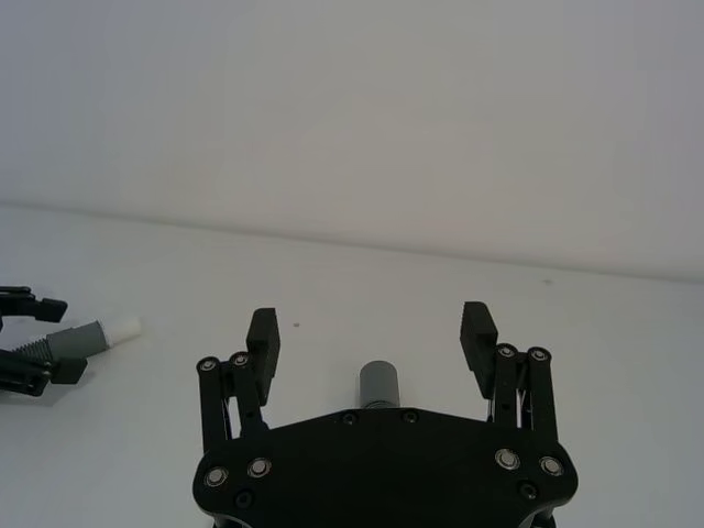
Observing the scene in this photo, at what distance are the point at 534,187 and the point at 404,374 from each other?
23.7 cm

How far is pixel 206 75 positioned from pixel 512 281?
1.222ft

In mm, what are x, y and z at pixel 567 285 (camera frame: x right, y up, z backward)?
(216, -22, -437)

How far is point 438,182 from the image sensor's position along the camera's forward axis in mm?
446

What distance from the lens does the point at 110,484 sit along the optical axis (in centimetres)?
25.2

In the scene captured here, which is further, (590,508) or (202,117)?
(202,117)

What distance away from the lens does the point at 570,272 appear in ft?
1.51

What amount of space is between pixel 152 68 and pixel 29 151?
213mm

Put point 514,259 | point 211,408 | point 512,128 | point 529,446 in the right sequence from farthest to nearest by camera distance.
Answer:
point 514,259 → point 512,128 → point 211,408 → point 529,446

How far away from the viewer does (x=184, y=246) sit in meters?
0.47

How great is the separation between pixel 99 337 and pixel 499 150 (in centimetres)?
38.7

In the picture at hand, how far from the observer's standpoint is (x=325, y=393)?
31.3cm

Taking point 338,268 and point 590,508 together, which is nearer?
point 590,508

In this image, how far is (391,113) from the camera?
1.369 feet

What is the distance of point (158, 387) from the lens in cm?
31.2

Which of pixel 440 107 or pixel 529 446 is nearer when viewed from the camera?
pixel 529 446

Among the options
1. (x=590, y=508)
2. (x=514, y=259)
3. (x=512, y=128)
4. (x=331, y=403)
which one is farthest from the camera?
(x=514, y=259)

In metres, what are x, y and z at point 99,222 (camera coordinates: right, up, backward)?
(-0.304, 0.049, -0.513)

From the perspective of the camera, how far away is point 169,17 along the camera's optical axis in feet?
1.33

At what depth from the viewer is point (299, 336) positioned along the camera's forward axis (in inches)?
14.27

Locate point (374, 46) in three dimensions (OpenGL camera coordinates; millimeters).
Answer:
(18, 195, -387)

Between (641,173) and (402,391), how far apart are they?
0.31 m

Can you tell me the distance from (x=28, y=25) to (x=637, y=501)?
653 millimetres
